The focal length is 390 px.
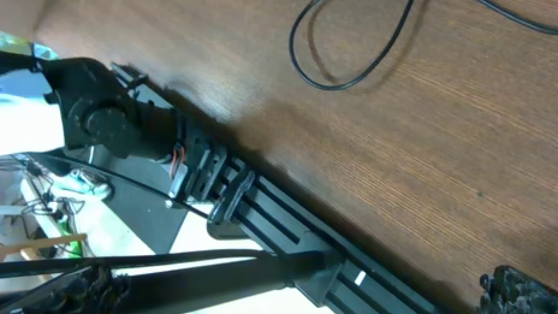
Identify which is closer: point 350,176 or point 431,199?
point 431,199

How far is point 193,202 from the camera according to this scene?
18.00 inches

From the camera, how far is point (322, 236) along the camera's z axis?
0.364 m

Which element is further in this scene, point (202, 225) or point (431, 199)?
point (202, 225)

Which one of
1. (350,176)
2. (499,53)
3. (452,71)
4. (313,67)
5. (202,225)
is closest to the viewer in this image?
(499,53)

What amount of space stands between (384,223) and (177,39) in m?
0.384

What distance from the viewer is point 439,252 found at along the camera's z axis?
0.313 m

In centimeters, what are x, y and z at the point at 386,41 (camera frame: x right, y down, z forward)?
(10.3, -11.1, 36.3)

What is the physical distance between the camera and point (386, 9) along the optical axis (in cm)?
36.7

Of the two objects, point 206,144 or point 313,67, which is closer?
point 313,67

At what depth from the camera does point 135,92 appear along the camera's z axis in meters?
0.530

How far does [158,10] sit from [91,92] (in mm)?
275

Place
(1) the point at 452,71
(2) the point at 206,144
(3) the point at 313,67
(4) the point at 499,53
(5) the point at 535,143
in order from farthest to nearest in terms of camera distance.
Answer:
(2) the point at 206,144, (3) the point at 313,67, (1) the point at 452,71, (4) the point at 499,53, (5) the point at 535,143

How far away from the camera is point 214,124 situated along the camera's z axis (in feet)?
1.583

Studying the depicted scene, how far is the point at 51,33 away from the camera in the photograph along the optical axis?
0.782 meters

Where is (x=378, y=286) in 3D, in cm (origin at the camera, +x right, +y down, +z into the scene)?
(8.4, 11.0, 33.0)

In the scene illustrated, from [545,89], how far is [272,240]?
10.78 inches

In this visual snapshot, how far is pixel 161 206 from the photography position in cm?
51.8

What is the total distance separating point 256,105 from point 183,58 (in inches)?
6.10

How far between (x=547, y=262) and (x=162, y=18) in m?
0.550

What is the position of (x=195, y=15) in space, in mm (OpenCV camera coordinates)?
(-114, -194, 533)

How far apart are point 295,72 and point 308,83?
0.023 metres

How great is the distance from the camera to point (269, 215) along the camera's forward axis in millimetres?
401
